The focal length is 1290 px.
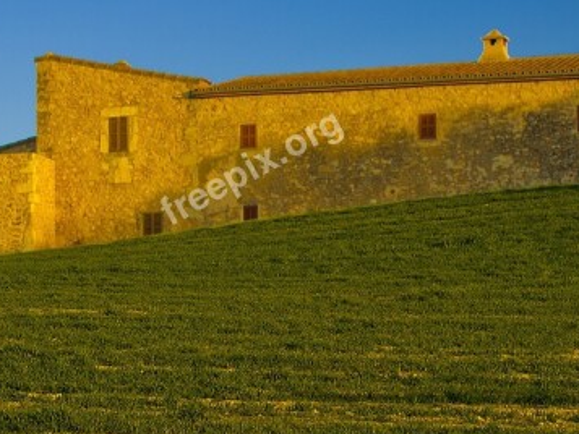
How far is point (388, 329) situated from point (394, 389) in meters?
4.70

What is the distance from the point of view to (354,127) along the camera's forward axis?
141 feet

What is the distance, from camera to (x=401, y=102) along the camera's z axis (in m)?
42.7

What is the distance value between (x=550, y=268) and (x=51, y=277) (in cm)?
1029

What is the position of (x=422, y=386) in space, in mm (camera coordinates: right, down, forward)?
(1485, 1893, 14362)

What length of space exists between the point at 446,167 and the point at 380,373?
2749cm

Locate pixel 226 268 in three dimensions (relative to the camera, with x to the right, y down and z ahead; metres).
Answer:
(-1.36, 1.10, 27.62)

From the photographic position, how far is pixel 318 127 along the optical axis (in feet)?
142

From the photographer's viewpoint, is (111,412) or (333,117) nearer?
(111,412)

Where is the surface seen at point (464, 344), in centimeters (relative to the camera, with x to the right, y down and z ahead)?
(236, 172, 1734)

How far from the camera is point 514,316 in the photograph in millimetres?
19984

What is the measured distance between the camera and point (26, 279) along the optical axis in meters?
26.6

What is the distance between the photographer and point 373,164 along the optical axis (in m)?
42.8

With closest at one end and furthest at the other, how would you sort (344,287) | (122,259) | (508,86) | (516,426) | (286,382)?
(516,426) → (286,382) → (344,287) → (122,259) → (508,86)

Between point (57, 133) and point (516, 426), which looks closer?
point (516, 426)

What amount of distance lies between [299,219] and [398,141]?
307 inches

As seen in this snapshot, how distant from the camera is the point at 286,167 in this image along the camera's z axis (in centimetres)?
4354

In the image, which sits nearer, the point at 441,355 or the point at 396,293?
the point at 441,355

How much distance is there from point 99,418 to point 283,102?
3213 centimetres

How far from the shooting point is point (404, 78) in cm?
4272

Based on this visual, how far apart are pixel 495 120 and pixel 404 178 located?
11.5 ft

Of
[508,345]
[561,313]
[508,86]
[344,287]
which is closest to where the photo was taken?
[508,345]

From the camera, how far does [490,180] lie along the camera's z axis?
41.8 meters
